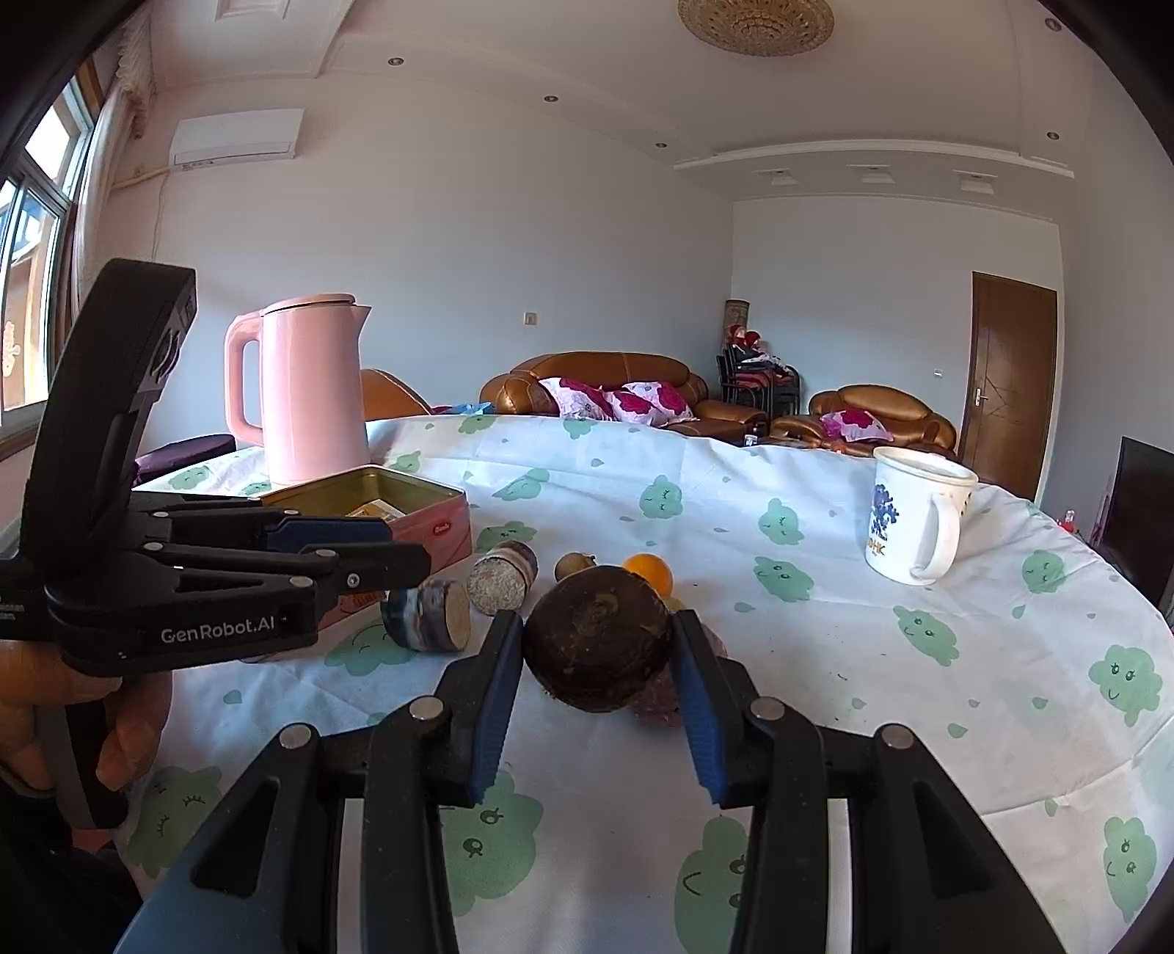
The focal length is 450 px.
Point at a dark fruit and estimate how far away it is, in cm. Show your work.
Position in the image: (594, 640)
Edge pixels: (546, 690), (651, 586)
Apparent span = √((651 - 546)² + (690 - 586)²) = 148 px
True span ≈ 3.8 cm
Distance = focal length × true span / apparent span = 450 × 3.8 / 148 = 11.6 cm
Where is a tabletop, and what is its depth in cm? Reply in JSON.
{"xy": [808, 660], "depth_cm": 21.9}
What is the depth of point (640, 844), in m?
0.124
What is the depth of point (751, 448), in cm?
47.1
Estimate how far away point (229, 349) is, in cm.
38.8
